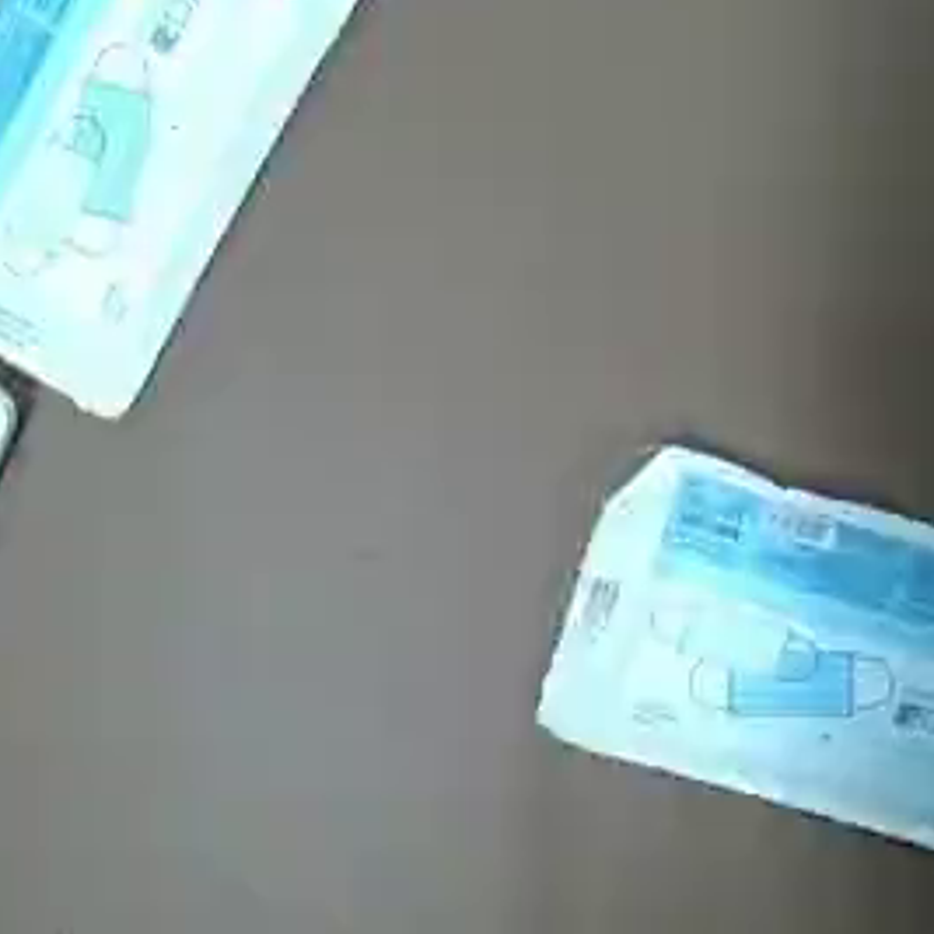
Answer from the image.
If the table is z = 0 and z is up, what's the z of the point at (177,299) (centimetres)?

0.0 cm

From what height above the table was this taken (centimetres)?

61.7 cm

